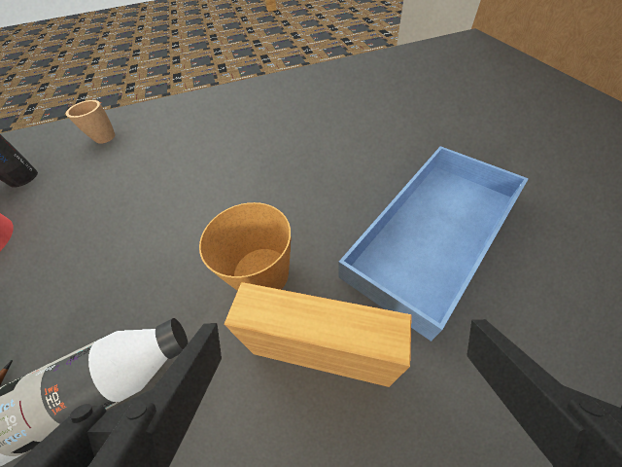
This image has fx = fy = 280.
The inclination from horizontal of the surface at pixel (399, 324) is 0 degrees.
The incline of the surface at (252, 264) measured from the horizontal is 0 degrees.
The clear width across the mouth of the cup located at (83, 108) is 42 mm.
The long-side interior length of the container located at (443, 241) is 205 mm.
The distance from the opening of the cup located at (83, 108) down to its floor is 50 mm.
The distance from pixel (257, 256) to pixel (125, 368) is 145 mm.
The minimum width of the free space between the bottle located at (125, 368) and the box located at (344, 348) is 52 mm.
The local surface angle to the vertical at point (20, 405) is 76 degrees.
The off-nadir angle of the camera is 37 degrees.
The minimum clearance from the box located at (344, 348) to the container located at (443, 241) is 27 mm.
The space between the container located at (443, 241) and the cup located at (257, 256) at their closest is 46 mm.
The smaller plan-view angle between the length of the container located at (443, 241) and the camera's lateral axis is 50 degrees.
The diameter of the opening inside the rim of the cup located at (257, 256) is 77 mm.
